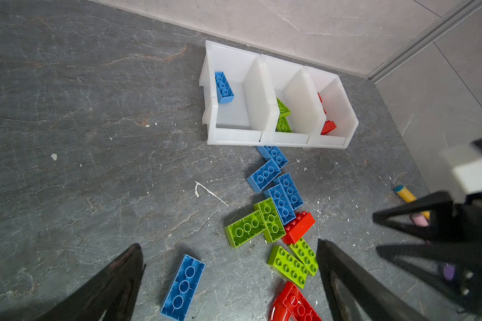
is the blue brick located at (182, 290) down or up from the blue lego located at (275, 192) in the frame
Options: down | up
down
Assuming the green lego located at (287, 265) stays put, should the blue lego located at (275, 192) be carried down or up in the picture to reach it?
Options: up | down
down
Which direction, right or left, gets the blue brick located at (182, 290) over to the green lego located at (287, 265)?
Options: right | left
right
